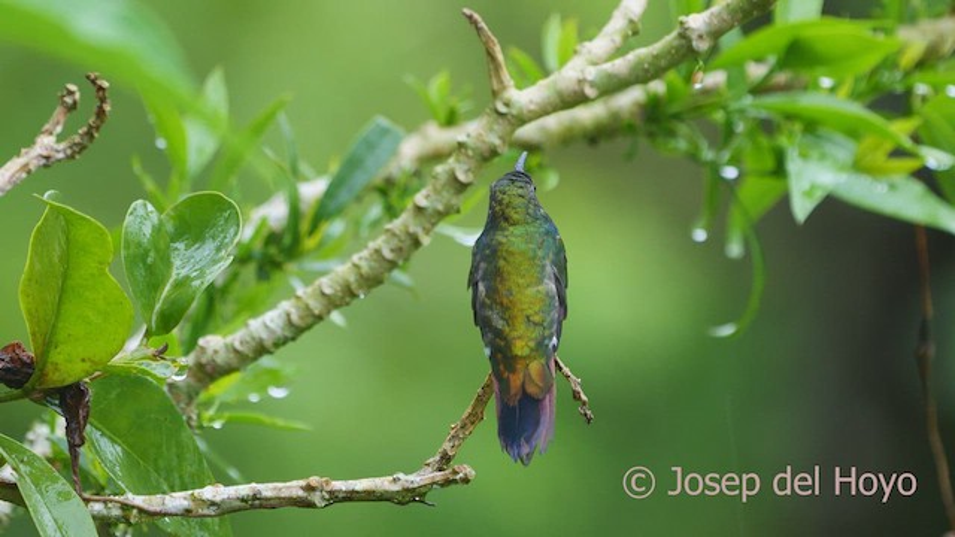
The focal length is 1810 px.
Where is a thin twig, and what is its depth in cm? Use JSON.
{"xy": [276, 494], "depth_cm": 49.9}
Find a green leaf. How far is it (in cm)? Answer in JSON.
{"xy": [72, 297], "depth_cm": 51.0}
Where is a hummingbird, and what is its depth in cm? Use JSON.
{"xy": [521, 311], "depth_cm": 47.3}
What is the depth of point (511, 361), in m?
0.457
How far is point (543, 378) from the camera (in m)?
0.454
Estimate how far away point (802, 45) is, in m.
0.760
